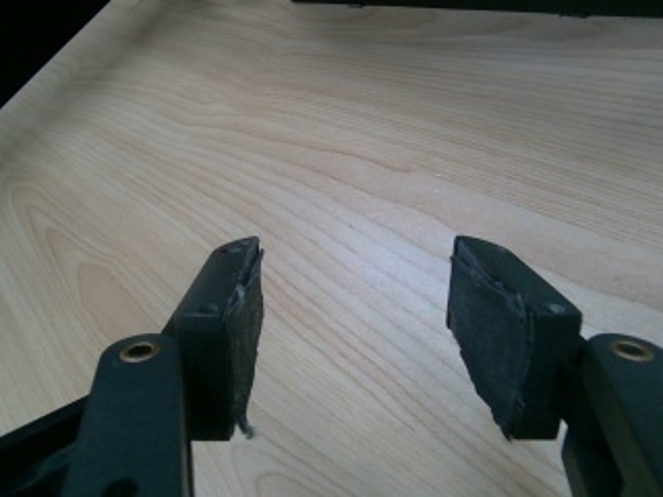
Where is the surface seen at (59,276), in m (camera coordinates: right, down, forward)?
(-0.161, 0.017, 0.261)

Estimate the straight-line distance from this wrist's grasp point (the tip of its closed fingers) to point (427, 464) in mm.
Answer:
66

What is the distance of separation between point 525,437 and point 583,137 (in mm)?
132

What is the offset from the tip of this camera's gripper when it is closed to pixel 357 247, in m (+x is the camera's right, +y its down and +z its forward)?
(0.005, -0.007, 0.072)

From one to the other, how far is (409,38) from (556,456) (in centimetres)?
20.7

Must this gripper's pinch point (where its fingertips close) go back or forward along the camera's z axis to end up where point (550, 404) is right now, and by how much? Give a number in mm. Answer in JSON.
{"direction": "back", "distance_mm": 38}

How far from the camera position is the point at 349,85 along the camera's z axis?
0.241 m

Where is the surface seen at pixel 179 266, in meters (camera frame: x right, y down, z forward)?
(-0.076, 0.009, 0.223)

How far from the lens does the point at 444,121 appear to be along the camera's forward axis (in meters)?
0.201

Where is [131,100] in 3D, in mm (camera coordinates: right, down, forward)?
(-155, -114, 342)

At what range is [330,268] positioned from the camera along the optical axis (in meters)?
0.185

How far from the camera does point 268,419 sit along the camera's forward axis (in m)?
0.162

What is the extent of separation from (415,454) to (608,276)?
8.1 cm

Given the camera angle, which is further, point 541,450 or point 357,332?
point 357,332

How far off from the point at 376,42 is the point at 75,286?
0.217 metres

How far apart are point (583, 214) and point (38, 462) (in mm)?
162

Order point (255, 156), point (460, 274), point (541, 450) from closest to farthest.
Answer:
point (460, 274) < point (541, 450) < point (255, 156)

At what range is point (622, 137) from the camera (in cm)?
16.2

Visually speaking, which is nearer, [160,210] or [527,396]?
[527,396]

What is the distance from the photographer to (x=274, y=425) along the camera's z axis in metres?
0.159

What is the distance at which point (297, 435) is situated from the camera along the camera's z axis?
6.07 inches

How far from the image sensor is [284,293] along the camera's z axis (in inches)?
7.39

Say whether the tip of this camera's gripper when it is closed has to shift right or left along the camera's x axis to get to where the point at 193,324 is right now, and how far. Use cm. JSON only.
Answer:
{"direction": "left", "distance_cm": 2.7}

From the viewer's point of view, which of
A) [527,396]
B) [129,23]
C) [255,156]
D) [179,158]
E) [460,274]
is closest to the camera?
[527,396]

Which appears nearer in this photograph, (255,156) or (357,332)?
(357,332)

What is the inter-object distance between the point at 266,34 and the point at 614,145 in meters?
0.234

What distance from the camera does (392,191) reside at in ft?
0.631
